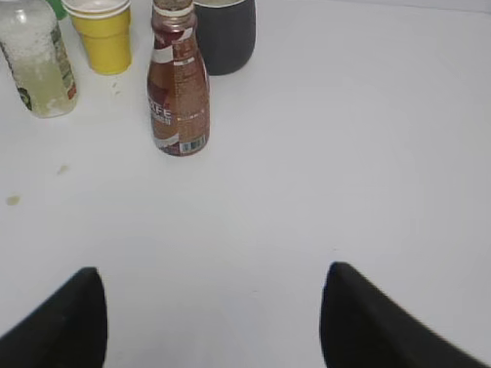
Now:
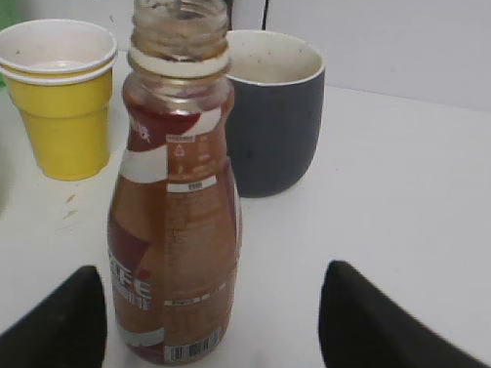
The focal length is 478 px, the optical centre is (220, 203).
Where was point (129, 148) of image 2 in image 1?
[155, 48]
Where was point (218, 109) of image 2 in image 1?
[191, 28]
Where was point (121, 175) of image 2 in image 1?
[152, 60]
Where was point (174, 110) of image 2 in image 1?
[173, 30]
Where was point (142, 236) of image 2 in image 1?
[164, 87]
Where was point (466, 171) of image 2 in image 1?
[351, 46]
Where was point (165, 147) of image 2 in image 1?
[171, 46]
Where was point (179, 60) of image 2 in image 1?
[173, 9]
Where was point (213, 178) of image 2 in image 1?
[192, 58]
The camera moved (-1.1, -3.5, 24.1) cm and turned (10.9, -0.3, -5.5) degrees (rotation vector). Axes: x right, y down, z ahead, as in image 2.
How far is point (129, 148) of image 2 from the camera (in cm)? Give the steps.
Same point in image 1: (155, 48)
Lens distortion: small
Corrected for the turn = (155, 48) rotated by (-10.9, 0.3, 5.5) degrees = (171, 139)
Parallax in x = 171 − 129 = 42 px
Pixels from centre = 171 − 220 = -49 px
Depth = (focal length × move right − pixels from centre × move ahead) ÷ parallax = (478 × (-1.1) − (-49) × 24.1) ÷ 42 = (-525.8 − (-1180.9)) ÷ 42 = 655.1 ÷ 42 = 15.6 cm
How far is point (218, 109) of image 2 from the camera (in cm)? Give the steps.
Same point in image 1: (191, 28)
Lens distortion: small
Corrected for the turn = (191, 28) rotated by (-10.9, 0.3, 5.5) degrees = (207, 124)
Parallax in y = 124 − 109 = 15 px
Pixels from centre = 124 − 203 = -79 px
Depth = (focal length × move down − pixels from centre × move ahead) ÷ parallax = (478 × (-3.5) − (-79) × 24.1) ÷ 15 = (-1673 − (-1903.9)) ÷ 15 = 230.9 ÷ 15 = 15.4 cm
